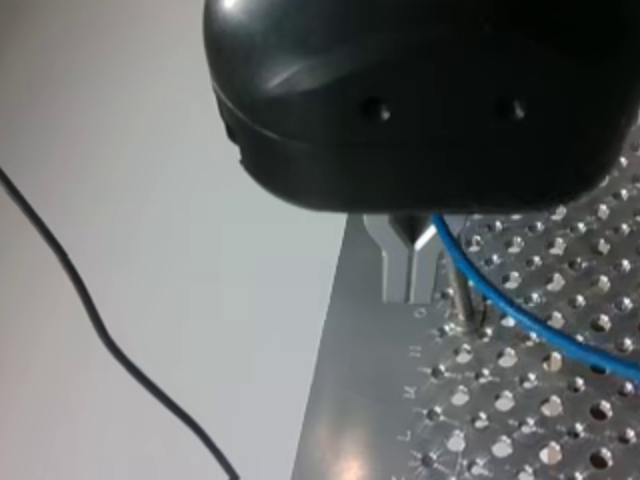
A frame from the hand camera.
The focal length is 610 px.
* **range to the thin post seen at 461,301 (centimetres):** 27
* **sensor-to-spot at pixel 385,357 distance (centimetres):** 29
* **the spot at pixel 607,441 depth (centimetres):** 24
* **measured depth of the spot at pixel 563,455 (centimetres):** 25
* **lens-to-spot at pixel 627,221 distance (centimetres):** 29
* **the spot at pixel 437,397 z distance from camera (centimetres):** 27
